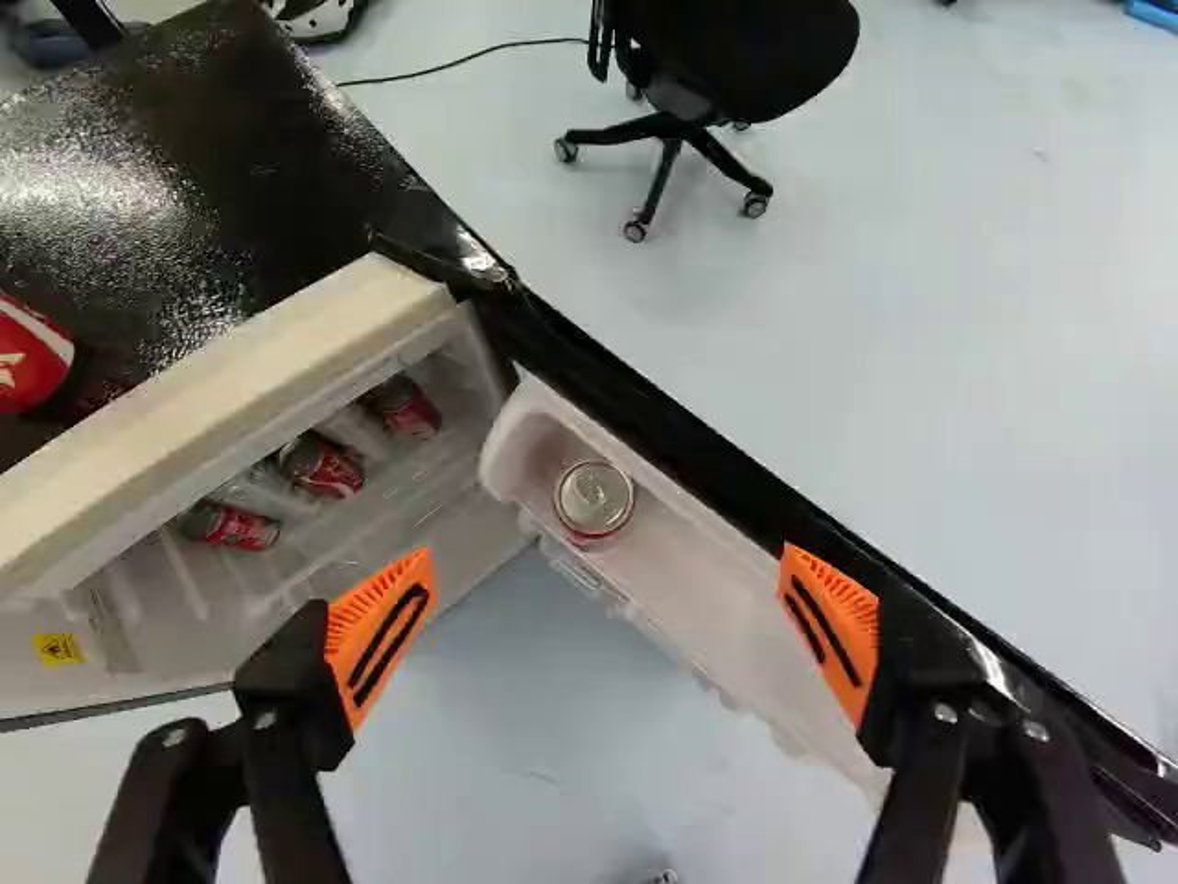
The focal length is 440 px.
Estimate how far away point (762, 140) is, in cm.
143.0
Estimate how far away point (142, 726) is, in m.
0.838
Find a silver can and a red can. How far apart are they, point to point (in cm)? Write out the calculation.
Silver can: pixel (595, 492), depth: about 29.9 cm
Red can: pixel (402, 404), depth: about 56.8 cm
Difference in the image plane: about 27.6 cm
Depth difference = 56.8 - 29.9 = 26.9 cm
Total distance = sqrt(difference in the image plane^2 + depth difference^2) = sqrt(27.6^2 + 26.9^2) = 38.5 cm
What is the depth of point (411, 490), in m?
0.631
